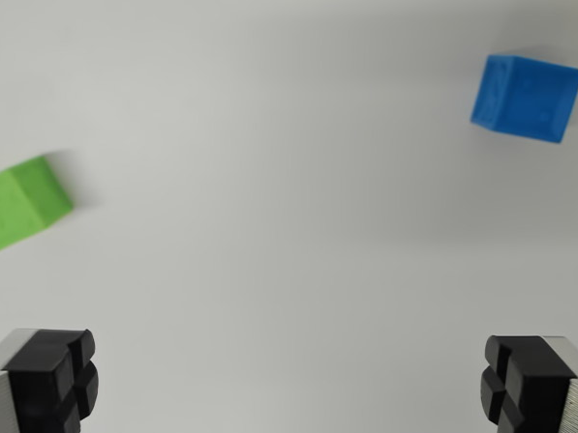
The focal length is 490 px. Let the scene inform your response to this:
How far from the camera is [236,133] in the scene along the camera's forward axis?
419 mm

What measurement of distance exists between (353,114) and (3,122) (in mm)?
296

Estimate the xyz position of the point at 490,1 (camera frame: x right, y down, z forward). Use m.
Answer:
(0.157, -0.168, 0.381)

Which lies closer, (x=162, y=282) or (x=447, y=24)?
(x=447, y=24)

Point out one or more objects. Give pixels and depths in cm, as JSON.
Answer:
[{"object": "blue cube", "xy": [527, 98], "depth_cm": 35.3}, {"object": "green cube", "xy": [21, 204], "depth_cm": 39.0}]

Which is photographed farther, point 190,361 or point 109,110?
point 190,361

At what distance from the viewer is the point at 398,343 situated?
1.560 feet

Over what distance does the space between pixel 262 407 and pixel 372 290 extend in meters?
0.169

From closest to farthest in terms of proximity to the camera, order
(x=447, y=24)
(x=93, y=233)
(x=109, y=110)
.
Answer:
(x=447, y=24)
(x=109, y=110)
(x=93, y=233)

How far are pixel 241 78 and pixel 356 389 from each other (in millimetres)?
320

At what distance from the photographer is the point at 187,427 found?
51.3 cm

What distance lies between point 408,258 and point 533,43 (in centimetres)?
20.5

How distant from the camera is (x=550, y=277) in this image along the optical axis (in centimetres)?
45.0

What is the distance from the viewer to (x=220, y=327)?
18.75 inches

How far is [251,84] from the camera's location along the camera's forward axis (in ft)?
1.332

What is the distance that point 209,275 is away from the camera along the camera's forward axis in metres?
0.460

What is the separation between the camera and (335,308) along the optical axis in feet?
1.529

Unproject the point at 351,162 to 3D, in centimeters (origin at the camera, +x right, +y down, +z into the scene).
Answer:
(5.4, -4.7, 42.3)
